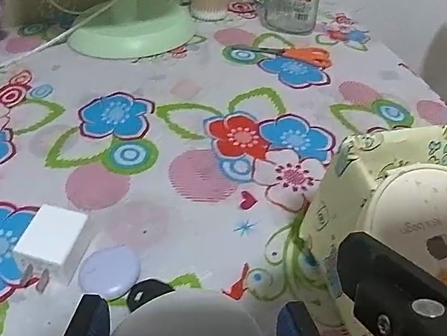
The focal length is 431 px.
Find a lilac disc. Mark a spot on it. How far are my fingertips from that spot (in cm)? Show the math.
Where the fingertips would meet: pixel (189, 308), depth ≈ 13.1 cm
Lilac disc: pixel (109, 270), depth ≈ 27.8 cm
Forward = object depth − fingertip depth = 27.8 − 13.1 = 14.7 cm
Right of the fingertips ≈ -5.3 cm
Down from the fingertips ≈ 1.4 cm
Total distance = √(forward² + right² + down²) = √(14.7² + (-5.3)² + 1.4²) = 15.7 cm
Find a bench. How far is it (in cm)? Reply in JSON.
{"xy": [114, 155], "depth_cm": 36.9}
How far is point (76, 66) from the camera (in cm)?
48.5
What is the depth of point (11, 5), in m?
0.570
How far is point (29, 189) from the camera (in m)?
0.339
